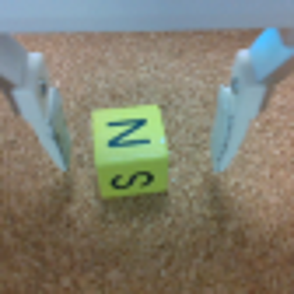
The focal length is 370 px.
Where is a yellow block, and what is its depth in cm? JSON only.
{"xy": [131, 152], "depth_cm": 17.2}
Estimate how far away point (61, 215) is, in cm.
19.1
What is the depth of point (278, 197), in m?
0.199
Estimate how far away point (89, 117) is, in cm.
22.7
